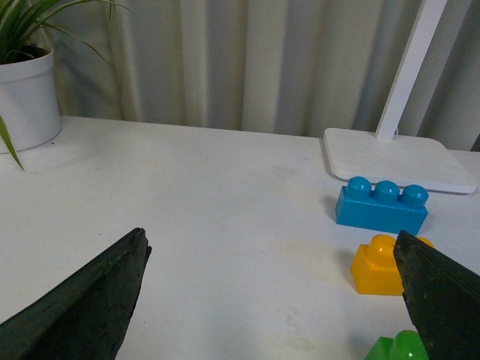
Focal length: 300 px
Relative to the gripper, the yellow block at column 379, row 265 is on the right.
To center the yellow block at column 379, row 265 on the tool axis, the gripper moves 119 millimetres to the right and 137 millimetres down.
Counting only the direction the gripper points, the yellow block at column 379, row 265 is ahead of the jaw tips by 122 millimetres.
